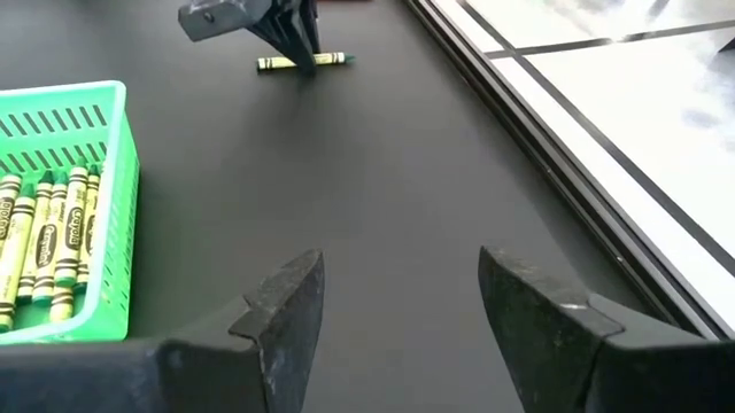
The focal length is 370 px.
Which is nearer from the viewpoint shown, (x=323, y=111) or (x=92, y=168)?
(x=92, y=168)

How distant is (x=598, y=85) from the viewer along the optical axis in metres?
1.838

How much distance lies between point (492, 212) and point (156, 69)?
0.303 metres

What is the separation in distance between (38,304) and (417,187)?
0.740 feet

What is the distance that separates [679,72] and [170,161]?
2559mm

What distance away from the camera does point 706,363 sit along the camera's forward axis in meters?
0.042

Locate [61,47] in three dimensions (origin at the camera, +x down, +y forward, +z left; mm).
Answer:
(-141, 332, 273)

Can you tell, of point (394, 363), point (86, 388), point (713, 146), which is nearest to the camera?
point (86, 388)

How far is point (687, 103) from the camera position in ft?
5.891

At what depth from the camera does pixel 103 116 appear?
22.7cm

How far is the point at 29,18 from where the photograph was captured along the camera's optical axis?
0.354m

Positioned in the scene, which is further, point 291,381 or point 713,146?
point 713,146

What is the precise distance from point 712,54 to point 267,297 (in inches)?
115.97

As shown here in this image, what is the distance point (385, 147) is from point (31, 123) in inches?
8.72

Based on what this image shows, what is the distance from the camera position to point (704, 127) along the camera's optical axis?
1.693 m

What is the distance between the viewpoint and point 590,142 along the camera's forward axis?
5.152 feet

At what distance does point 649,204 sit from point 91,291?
66.83 inches

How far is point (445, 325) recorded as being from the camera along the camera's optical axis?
0.676 feet

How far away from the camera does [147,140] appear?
27.2 cm

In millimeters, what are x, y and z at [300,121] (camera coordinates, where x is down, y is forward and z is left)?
(-67, 298, 53)

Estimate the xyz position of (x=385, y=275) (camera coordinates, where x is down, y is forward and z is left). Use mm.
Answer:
(42, 221, -11)

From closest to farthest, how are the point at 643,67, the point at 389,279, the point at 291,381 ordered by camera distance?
the point at 291,381 < the point at 389,279 < the point at 643,67

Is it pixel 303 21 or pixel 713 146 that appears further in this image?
pixel 713 146
